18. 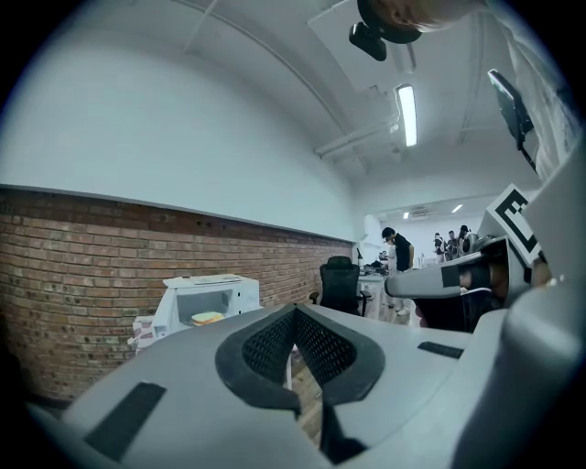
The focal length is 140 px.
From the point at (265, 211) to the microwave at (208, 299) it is 83 cm.
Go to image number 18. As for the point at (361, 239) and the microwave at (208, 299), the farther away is the point at (361, 239).
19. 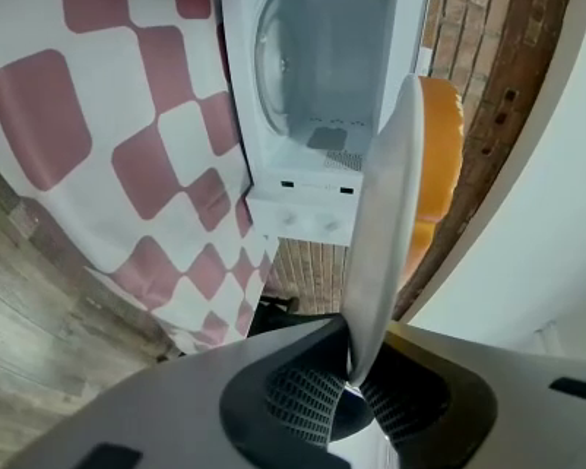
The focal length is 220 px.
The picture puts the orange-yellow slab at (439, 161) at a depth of 6 cm.
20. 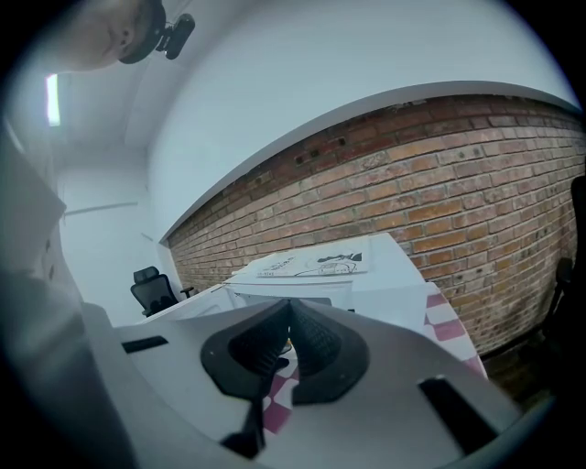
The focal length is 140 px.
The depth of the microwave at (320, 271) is 23 cm.
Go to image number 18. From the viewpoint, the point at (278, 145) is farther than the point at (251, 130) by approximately 29 cm.
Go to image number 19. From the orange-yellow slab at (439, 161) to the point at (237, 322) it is 46 cm.
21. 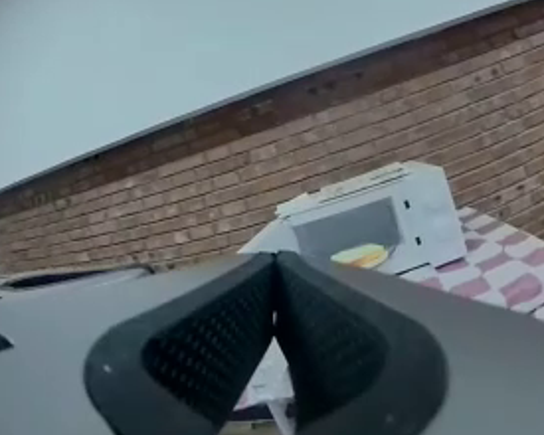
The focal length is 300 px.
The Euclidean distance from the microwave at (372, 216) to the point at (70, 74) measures 144 cm.
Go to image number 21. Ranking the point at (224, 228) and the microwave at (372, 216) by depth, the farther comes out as the point at (224, 228).
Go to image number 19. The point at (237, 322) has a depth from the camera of 44 cm.
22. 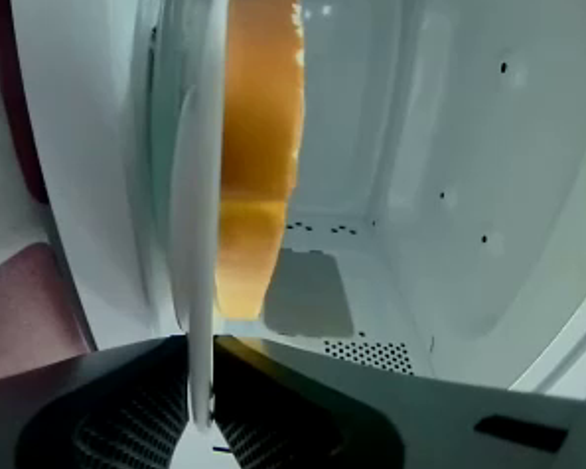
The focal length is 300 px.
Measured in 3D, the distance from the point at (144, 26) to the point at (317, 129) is 26 cm.
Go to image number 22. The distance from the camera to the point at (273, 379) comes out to 8 cm.
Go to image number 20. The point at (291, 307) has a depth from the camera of 10 cm.
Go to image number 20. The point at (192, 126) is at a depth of 69 cm.
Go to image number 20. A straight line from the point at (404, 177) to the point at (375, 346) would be 58 cm long.
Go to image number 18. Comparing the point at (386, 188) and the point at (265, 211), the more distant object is the point at (386, 188).
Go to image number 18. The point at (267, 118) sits 132 cm from the camera.
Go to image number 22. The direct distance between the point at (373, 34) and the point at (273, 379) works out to 31 cm.
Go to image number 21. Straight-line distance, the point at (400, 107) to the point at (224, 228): 87 cm.
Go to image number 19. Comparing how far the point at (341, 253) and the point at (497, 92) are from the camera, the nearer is the point at (497, 92).
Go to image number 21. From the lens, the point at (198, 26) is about 97 cm away.
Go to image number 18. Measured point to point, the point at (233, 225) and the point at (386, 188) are 351 cm apart.
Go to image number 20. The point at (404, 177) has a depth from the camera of 41 cm.
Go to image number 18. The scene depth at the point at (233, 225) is 110 cm.
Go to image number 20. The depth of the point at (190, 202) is 82 cm.
